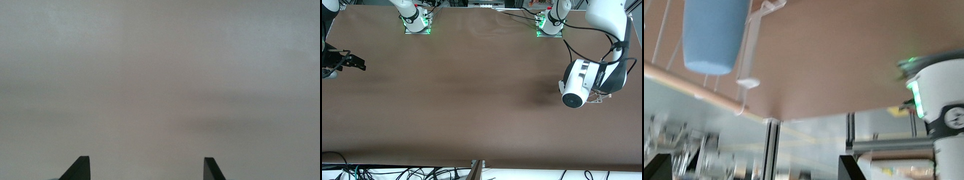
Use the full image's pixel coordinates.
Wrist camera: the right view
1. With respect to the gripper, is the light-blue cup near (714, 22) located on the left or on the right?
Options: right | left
left
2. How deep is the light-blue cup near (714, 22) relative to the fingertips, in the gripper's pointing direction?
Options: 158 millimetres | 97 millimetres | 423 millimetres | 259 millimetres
158 millimetres
